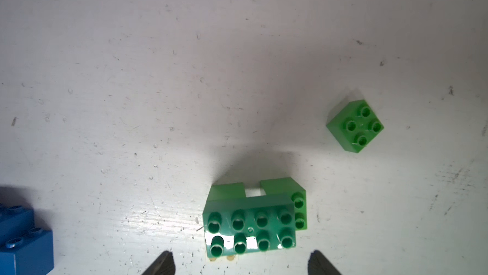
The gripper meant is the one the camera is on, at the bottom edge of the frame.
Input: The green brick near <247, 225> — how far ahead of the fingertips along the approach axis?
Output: 2.9 cm.
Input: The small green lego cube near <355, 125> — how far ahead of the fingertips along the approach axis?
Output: 9.0 cm.
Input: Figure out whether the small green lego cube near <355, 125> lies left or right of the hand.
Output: That's right.
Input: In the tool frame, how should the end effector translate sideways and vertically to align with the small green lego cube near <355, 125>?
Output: You'd move 9.6 cm right and 3.8 cm up.
